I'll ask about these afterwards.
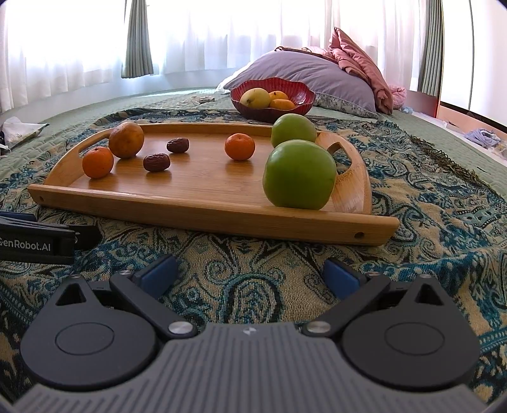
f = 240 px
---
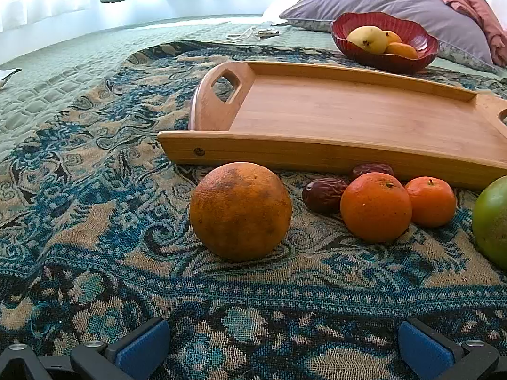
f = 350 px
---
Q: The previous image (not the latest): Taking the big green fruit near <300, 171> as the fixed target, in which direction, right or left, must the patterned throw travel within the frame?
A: left
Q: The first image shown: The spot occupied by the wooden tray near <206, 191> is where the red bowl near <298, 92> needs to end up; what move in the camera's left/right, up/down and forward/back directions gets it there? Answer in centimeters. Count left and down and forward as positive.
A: +17.2, +29.0, -37.1
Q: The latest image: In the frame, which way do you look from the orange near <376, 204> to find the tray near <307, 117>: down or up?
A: up
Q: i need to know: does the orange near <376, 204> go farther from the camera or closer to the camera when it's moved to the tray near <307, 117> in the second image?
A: farther
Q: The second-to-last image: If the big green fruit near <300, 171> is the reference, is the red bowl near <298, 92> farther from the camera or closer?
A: farther
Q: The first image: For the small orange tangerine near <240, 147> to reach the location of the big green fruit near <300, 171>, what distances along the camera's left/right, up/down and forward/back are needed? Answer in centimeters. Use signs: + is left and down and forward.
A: -4.6, +4.3, -11.0
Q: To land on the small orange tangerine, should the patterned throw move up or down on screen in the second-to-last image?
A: up
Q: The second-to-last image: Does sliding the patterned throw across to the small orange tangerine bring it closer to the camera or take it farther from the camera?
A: farther
